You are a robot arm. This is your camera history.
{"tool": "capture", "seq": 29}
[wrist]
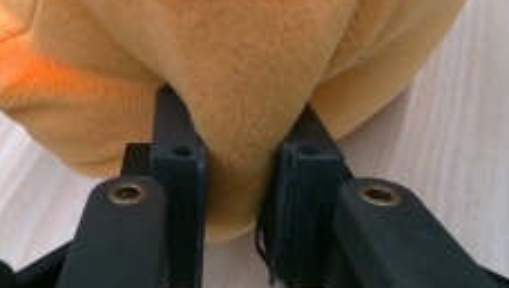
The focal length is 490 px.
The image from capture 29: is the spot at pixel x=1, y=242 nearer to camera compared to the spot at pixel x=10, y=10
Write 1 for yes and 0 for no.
0
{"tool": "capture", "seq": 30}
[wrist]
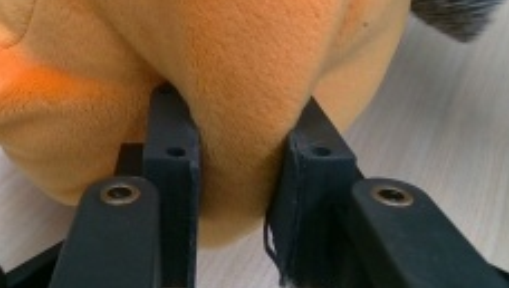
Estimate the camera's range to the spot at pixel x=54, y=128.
9.4 cm
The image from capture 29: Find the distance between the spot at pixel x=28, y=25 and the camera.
8.5 cm
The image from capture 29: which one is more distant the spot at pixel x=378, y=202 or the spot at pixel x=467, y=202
The spot at pixel x=467, y=202
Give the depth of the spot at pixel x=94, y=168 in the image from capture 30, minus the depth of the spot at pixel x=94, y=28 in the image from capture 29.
2.3 cm
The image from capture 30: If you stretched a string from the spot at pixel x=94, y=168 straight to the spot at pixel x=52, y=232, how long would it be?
5.3 cm
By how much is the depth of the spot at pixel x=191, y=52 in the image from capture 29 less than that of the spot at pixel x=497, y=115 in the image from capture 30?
17.8 cm
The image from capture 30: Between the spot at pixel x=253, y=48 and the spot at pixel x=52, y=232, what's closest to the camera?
The spot at pixel x=253, y=48
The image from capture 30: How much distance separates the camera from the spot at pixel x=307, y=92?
8.6 cm
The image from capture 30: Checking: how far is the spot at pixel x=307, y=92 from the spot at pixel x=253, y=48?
1.3 cm
